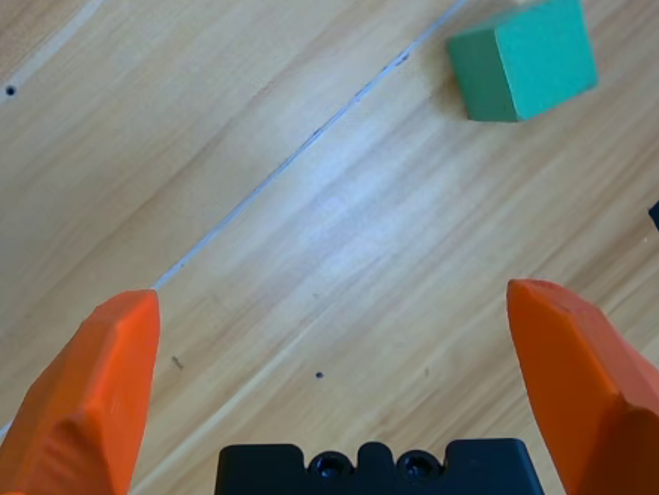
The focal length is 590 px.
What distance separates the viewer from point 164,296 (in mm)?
263

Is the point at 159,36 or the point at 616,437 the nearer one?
the point at 616,437

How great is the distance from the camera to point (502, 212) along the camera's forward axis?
0.994 feet

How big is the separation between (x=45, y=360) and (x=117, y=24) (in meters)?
0.146

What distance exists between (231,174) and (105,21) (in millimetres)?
78

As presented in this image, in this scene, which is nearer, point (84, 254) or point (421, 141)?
point (84, 254)

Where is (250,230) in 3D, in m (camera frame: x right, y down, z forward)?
(-0.036, -0.008, 0.268)

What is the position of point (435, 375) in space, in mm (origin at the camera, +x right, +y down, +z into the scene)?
(56, 68, 313)

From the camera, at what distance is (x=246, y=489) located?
2.82 inches

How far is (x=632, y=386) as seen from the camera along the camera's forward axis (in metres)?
0.095

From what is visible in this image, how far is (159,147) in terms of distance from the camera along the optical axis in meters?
0.249

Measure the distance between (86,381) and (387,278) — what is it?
0.210 meters

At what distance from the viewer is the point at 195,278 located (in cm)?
26.5

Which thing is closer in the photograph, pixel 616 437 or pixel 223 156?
pixel 616 437

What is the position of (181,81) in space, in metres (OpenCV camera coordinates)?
(-0.062, -0.069, 0.246)

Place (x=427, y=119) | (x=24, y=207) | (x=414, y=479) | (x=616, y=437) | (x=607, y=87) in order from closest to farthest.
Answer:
1. (x=414, y=479)
2. (x=616, y=437)
3. (x=24, y=207)
4. (x=427, y=119)
5. (x=607, y=87)

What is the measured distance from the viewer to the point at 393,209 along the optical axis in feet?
0.938

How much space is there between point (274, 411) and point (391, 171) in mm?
131

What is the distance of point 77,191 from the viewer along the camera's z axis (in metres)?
0.242

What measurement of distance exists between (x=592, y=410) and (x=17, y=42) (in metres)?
0.233

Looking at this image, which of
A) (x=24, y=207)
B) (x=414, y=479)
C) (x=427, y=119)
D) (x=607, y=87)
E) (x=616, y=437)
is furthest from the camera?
(x=607, y=87)

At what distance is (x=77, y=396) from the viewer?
9.1 cm

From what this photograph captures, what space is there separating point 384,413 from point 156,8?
220mm
